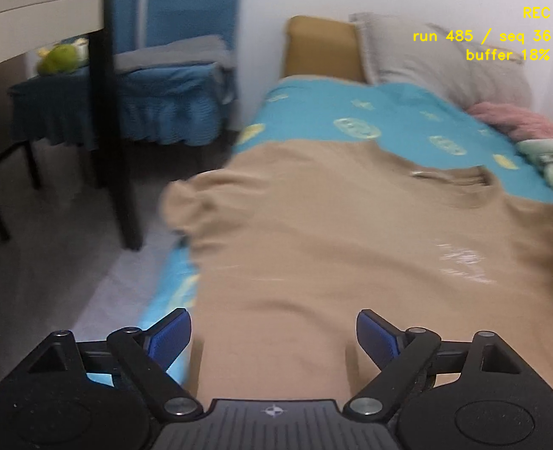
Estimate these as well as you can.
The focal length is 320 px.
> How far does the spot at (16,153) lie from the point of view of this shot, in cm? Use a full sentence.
The distance between the lens and the spot at (16,153) is 115.5 cm.
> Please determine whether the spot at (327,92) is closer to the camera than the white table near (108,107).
No
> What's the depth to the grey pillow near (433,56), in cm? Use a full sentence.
By my estimate, the grey pillow near (433,56) is 78.3 cm from the camera.
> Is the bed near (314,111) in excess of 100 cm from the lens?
No
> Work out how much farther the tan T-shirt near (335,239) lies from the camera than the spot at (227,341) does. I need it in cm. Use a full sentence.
How much farther the tan T-shirt near (335,239) is than the spot at (227,341) from the camera: 7.9 cm.
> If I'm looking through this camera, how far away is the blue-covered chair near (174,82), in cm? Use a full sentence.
In camera coordinates, the blue-covered chair near (174,82) has a depth of 74.7 cm.
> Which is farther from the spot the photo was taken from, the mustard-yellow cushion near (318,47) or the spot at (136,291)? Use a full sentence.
Of the pair the mustard-yellow cushion near (318,47) and the spot at (136,291), the one farther out is the mustard-yellow cushion near (318,47).
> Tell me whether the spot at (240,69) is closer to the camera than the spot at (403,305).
No
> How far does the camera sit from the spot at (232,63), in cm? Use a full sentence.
In this image, the depth of the spot at (232,63) is roughly 87.0 cm.
